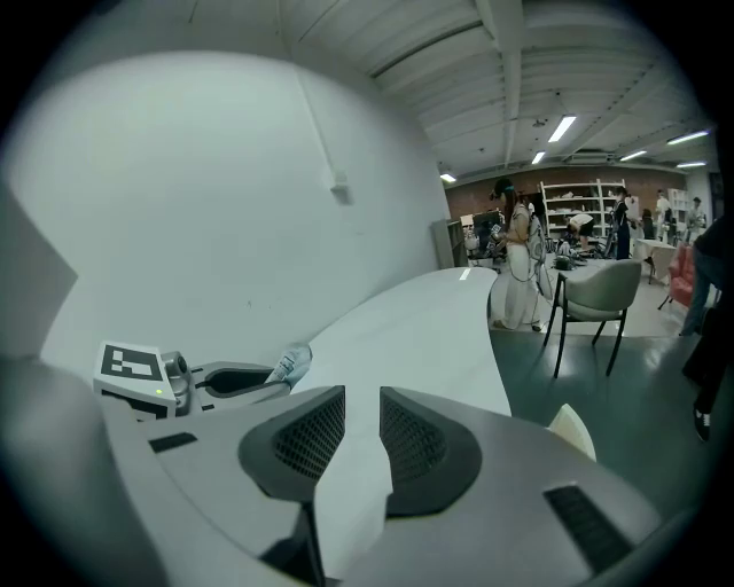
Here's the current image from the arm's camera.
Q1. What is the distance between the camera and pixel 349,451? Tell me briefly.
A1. It's roughly 22.5cm from the lens.

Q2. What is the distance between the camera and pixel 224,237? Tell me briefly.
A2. It's roughly 41.1cm from the lens.

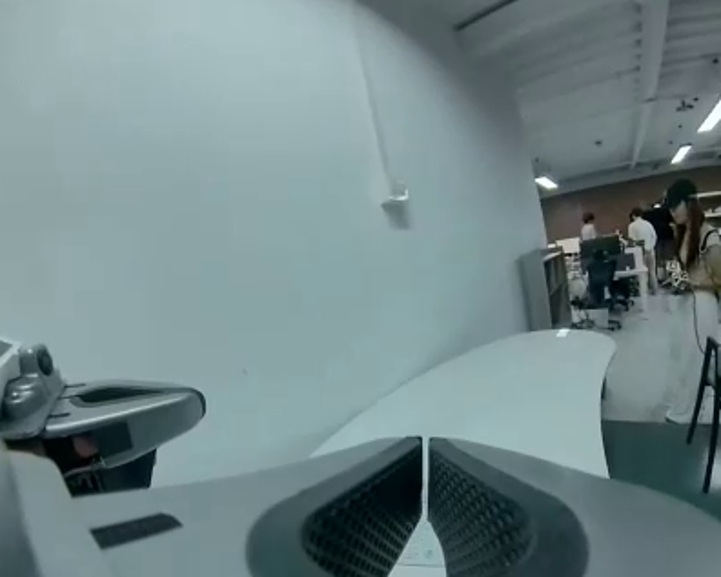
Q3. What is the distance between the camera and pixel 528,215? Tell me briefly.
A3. It's roughly 173.5cm from the lens.

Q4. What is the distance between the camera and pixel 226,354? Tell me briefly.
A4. It's roughly 52.2cm from the lens.

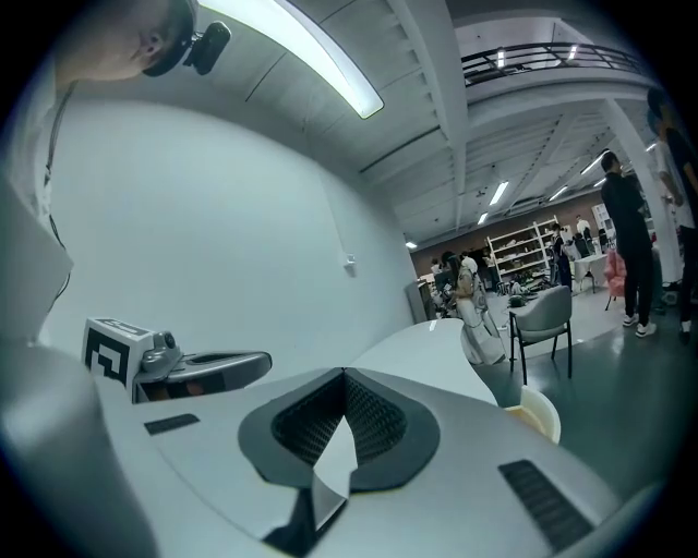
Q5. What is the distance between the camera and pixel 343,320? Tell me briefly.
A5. It's roughly 87.6cm from the lens.

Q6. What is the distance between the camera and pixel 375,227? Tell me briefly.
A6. It's roughly 165.1cm from the lens.

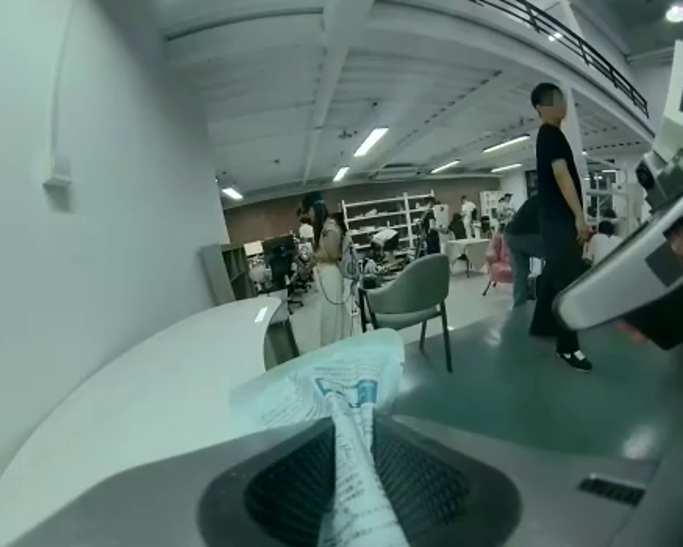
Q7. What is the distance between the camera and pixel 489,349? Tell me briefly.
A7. It's roughly 147.3cm from the lens.

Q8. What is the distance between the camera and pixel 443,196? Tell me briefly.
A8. It's roughly 475.2cm from the lens.

